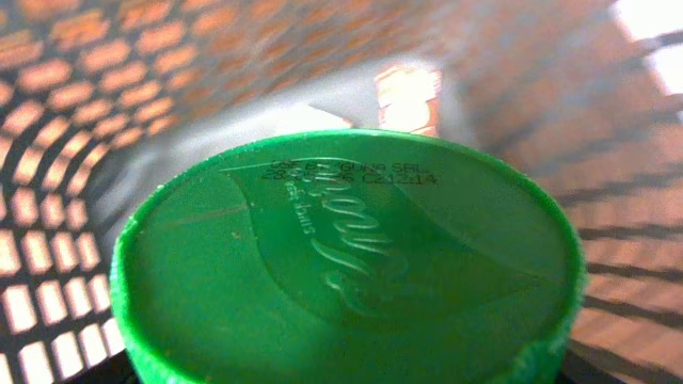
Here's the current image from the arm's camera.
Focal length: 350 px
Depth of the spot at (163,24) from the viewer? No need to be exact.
21 centimetres

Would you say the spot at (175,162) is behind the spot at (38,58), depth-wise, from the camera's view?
Yes

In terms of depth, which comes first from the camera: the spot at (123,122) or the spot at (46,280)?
The spot at (46,280)

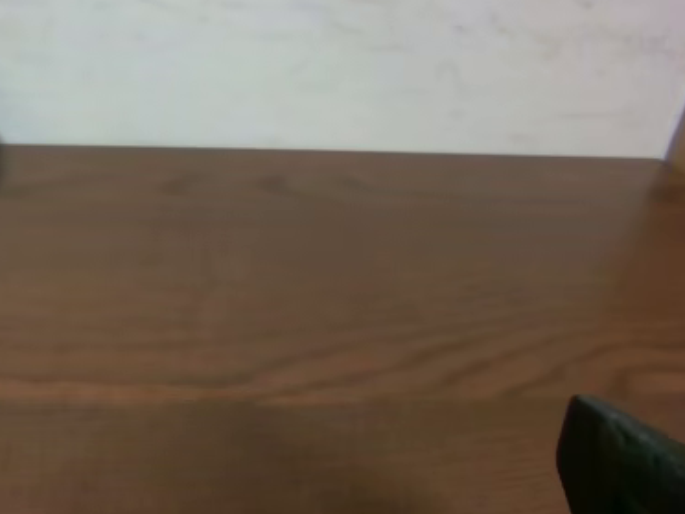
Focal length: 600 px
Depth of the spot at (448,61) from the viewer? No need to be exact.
61 centimetres

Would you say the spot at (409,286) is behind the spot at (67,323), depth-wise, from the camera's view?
Yes

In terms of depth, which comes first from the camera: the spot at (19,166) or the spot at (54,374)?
The spot at (54,374)

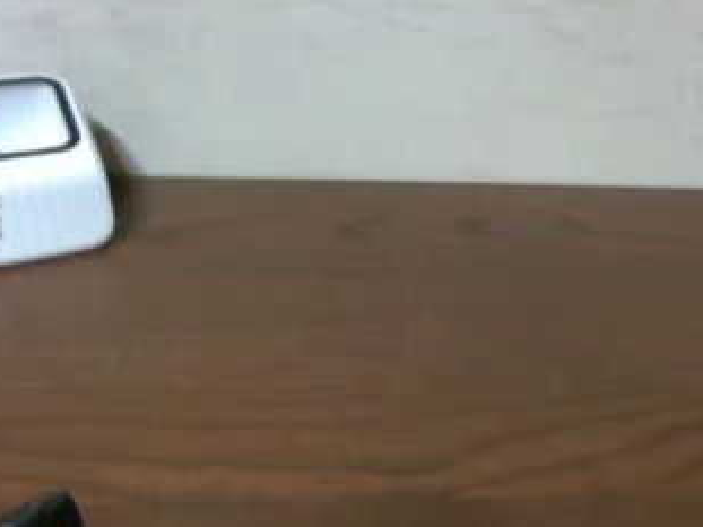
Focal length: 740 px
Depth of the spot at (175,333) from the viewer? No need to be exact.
42 centimetres

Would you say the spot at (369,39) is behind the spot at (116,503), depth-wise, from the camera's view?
Yes

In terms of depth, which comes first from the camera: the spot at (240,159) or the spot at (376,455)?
The spot at (376,455)

